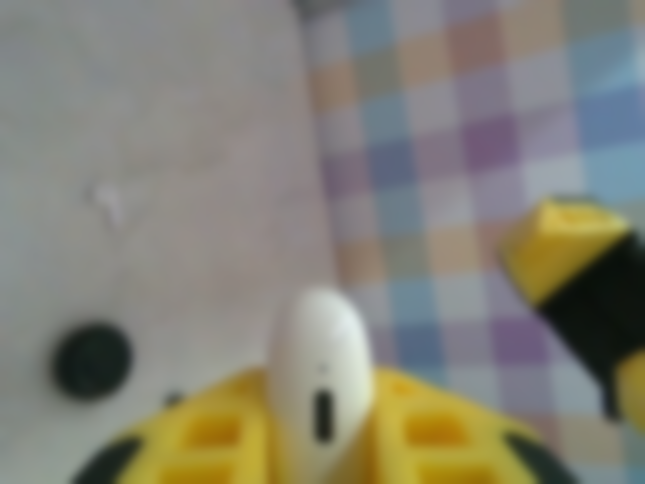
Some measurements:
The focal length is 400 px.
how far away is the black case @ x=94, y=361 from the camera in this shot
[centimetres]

About 24.6 cm

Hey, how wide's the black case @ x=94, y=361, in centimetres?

About 4.7 cm

